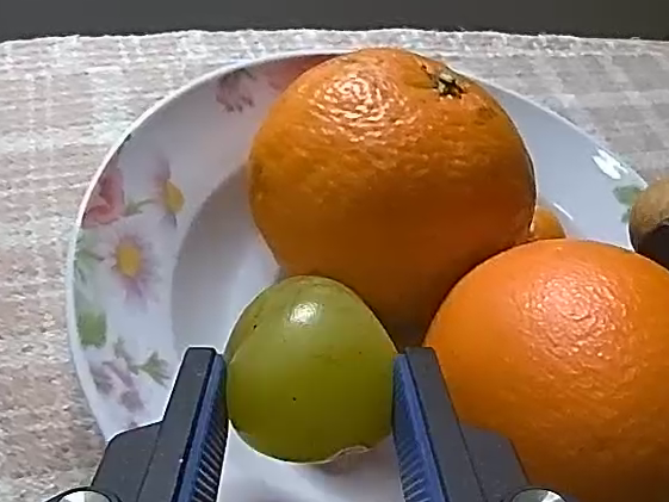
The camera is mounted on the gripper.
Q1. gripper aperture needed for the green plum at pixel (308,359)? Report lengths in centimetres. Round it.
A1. Roughly 3 centimetres.

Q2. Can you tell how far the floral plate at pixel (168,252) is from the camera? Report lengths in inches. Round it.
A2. 7 inches.

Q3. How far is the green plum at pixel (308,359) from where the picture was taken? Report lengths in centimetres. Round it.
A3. Somewhere near 11 centimetres.

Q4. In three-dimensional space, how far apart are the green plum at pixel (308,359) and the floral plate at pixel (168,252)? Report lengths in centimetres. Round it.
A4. Looks like 7 centimetres.

